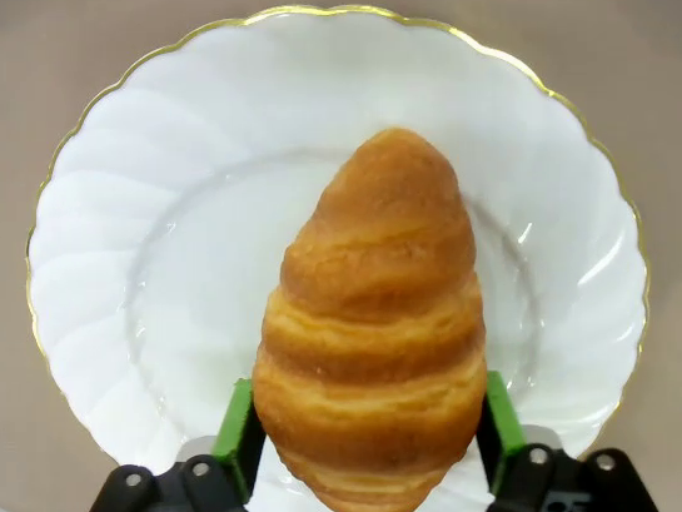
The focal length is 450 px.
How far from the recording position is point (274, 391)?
4.62 inches

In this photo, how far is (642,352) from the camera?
0.492 ft

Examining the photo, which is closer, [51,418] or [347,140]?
[347,140]

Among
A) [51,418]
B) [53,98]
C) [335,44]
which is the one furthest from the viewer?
[51,418]

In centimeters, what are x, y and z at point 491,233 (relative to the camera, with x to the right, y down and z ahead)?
(4.2, -0.6, 12.2)

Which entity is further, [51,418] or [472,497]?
[51,418]

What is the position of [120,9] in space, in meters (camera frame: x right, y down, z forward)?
(-0.067, -0.076, 0.113)

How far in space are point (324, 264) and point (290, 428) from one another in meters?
0.045

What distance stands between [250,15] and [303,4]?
0.015 meters

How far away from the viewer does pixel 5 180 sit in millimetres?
137

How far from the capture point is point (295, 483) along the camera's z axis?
0.569 feet

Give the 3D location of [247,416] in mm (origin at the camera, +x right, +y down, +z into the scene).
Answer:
(-28, 48, 128)

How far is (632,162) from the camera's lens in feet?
0.399

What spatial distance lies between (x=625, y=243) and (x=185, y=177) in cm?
12.9

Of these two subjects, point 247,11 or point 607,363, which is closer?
point 247,11

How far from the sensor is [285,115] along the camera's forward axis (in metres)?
0.111

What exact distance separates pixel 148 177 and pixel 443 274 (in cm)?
8.5

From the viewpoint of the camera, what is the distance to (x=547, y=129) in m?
0.106

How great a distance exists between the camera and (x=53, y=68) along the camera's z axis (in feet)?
0.394

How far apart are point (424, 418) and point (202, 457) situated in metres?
0.060

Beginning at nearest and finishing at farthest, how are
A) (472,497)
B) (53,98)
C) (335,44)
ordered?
1. (335,44)
2. (53,98)
3. (472,497)

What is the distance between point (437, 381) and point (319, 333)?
32 millimetres

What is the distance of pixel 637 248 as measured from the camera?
11.6 centimetres
